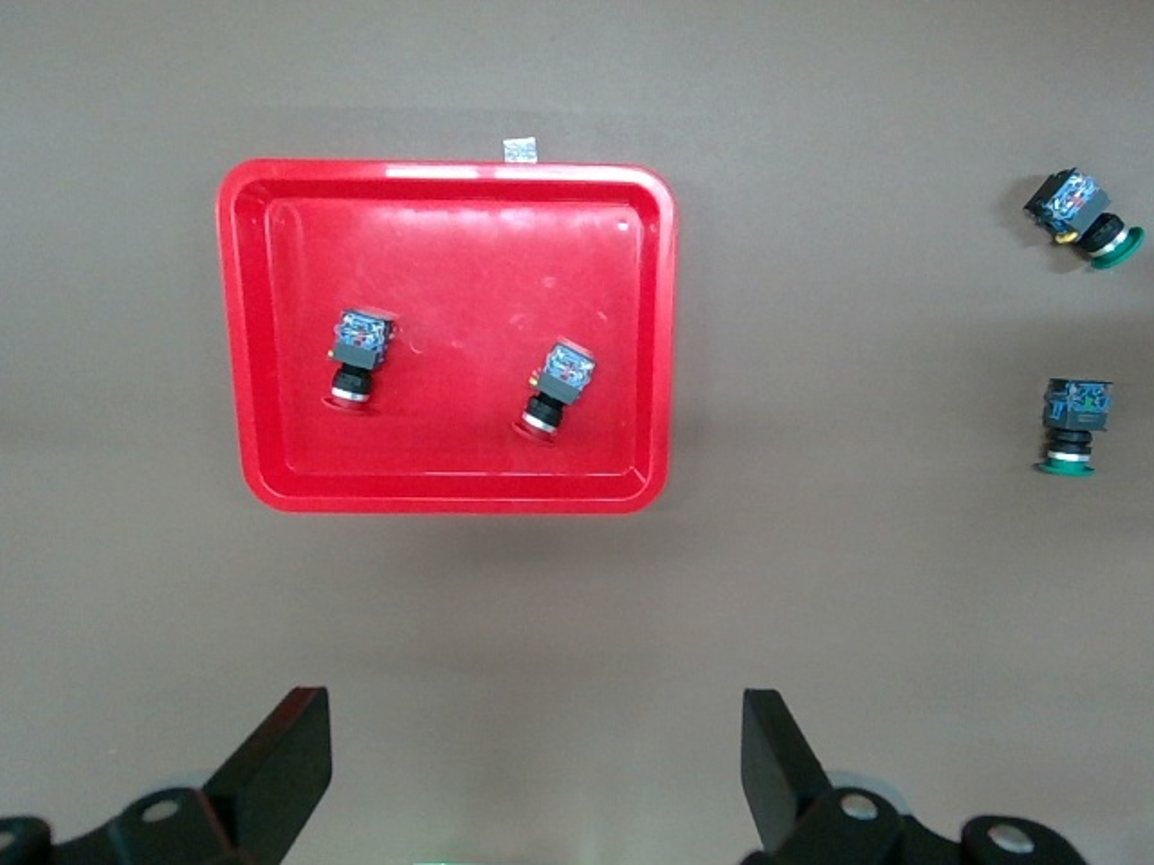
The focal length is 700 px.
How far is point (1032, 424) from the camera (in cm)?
58.2
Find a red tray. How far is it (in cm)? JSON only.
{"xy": [494, 262], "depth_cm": 53.7}
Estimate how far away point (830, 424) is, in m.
0.576
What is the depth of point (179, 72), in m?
0.500
